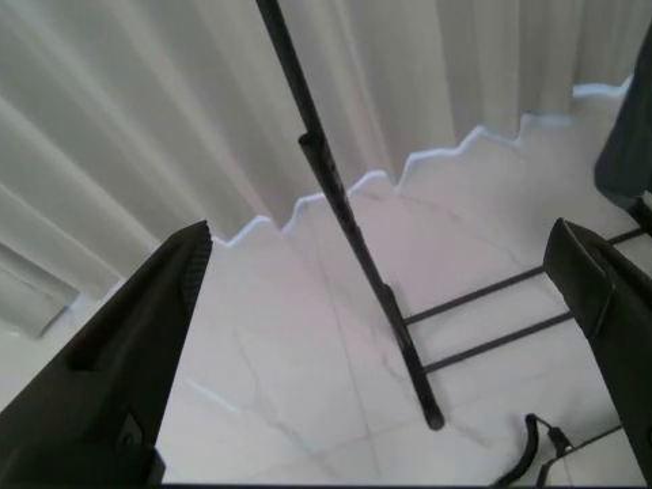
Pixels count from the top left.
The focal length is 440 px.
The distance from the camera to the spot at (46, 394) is 0.127 meters.
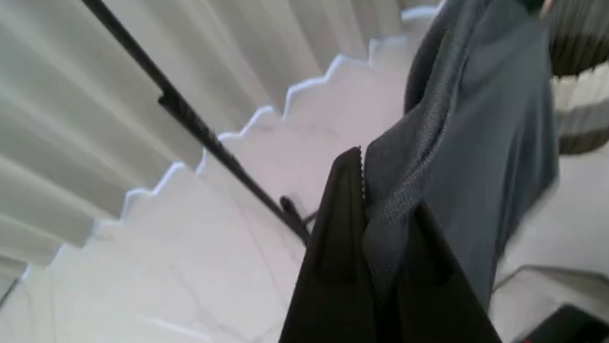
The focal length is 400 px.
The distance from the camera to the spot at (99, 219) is 1.621 meters.
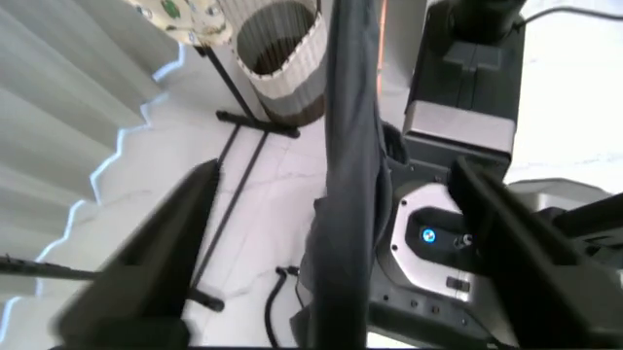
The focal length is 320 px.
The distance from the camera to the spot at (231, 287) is 1.123 meters.
